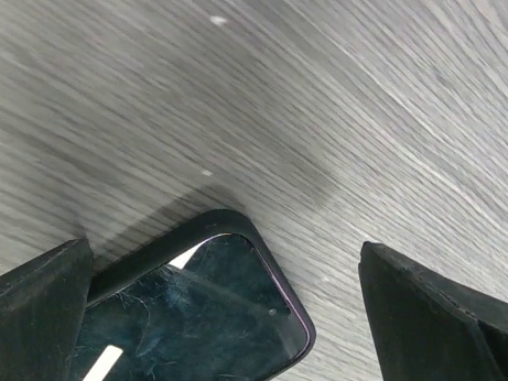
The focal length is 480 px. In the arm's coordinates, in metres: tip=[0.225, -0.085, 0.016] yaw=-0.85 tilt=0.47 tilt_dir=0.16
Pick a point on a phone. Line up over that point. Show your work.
Phone: pixel (197, 326)
Going straight down, the gripper lands at: (218, 247)
Error right in the picture ≈ -0.008 m
Error up in the picture ≈ -0.030 m
Picture right, in the arm's axes = (cos(yaw), sin(yaw)) = (cos(-0.85), sin(-0.85)) = (0.660, -0.751)
Picture up, in the arm's axes = (-sin(yaw), cos(yaw)) = (0.751, 0.660)
Move = error right × picture right + error up × picture up = -0.008 × (0.660, -0.751) + (-0.030) × (0.751, 0.660) = (-0.028, -0.014) m
Target = tip + move = (0.225, -0.085) + (-0.028, -0.014) = (0.197, -0.099) m
Length of the move = √((-0.028)² + (-0.014)²) = 0.031 m
Lined up already (within 0.02 m)? 0.031 ≥ 0.02, so no
